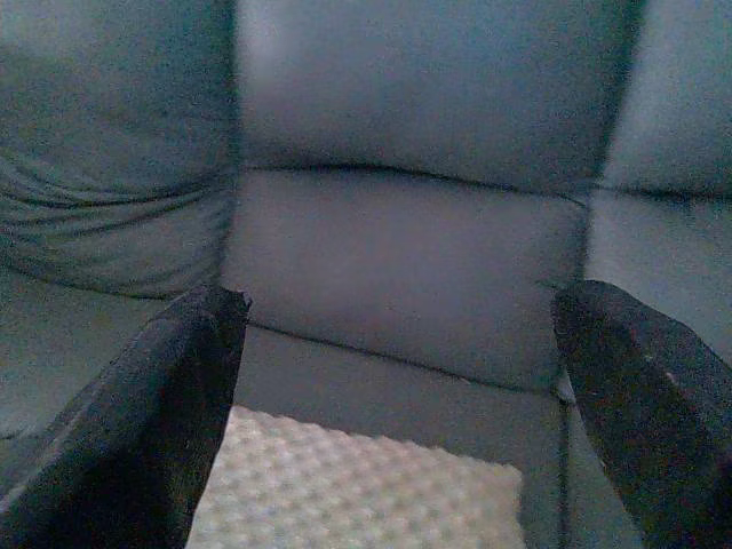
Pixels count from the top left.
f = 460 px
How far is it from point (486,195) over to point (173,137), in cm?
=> about 48.3 cm
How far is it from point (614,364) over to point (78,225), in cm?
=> about 87.5 cm
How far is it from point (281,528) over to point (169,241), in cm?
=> about 53.1 cm
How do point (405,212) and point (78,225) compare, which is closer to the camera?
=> point (405,212)
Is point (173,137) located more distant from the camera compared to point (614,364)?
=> yes
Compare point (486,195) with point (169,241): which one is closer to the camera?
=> point (486,195)
